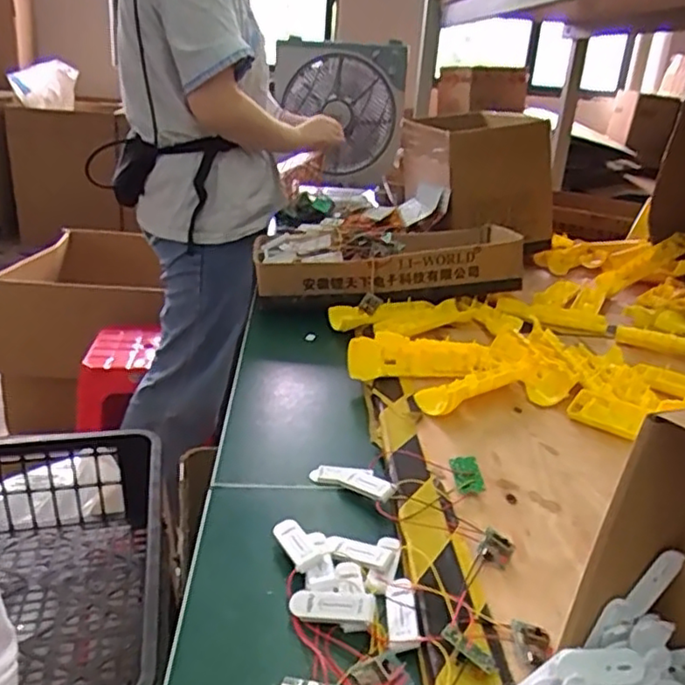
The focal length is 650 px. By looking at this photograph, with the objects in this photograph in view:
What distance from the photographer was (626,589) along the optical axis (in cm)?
37.0

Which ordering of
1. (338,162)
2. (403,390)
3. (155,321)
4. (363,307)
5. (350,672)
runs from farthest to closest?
(338,162), (155,321), (363,307), (403,390), (350,672)

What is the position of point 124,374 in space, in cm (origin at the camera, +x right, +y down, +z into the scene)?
(-48.7, 7.1, 144.3)

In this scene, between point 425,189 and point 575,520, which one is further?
point 425,189

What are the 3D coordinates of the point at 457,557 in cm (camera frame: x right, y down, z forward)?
(8.9, 16.7, 50.0)

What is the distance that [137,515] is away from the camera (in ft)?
2.73

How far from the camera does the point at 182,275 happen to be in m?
1.23

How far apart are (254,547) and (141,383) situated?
958mm

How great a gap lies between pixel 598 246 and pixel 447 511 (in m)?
0.92

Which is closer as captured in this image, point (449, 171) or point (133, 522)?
point (133, 522)

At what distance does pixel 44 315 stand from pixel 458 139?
113.8cm

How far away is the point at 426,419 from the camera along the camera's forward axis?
687 mm

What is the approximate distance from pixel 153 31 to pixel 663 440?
0.99 m

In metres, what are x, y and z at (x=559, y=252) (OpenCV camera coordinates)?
(0.430, -0.177, 1.280)

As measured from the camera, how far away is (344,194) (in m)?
1.85

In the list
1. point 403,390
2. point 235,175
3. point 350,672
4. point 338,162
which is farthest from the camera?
point 338,162

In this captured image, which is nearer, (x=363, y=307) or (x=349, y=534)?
(x=349, y=534)

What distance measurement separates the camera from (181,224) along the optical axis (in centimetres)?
117.4

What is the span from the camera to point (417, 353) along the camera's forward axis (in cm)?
78.9

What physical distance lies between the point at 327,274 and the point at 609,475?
506 mm

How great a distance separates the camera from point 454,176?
1.20 m

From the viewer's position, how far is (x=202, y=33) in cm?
98.5

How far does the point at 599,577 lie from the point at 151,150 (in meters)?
1.03
